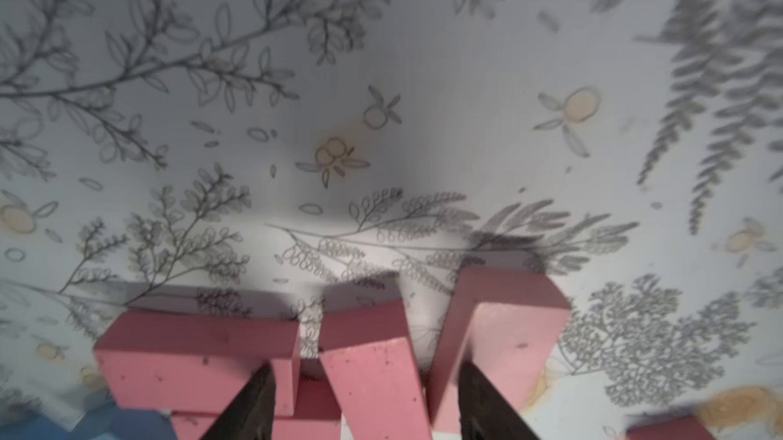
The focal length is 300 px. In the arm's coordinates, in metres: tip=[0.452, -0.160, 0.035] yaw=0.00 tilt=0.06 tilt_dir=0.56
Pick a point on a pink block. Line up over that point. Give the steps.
Pink block: at (366, 343)
Spot straight below the gripper: (363, 375)
Error right in the picture ≈ 0.001 m
Error up in the picture ≈ 0.013 m
Picture right, in the arm's axes = (cos(yaw), sin(yaw)) = (cos(0.00), sin(0.00)) = (1.000, 0.000)
Picture up, in the arm's axes = (-sin(yaw), cos(yaw)) = (0.000, 1.000)
Move = error right · picture right + error up · picture up = 0.001 · (1.000, 0.000) + 0.013 · (0.000, 1.000) = (0.001, 0.013) m
New position = tip + move = (0.452, -0.160) + (0.001, 0.013) = (0.453, -0.147) m
Length of the move = √(0.001² + 0.013²) = 0.013 m
Lined up already (within 0.02 m)? 0.013 < 0.02, so yes
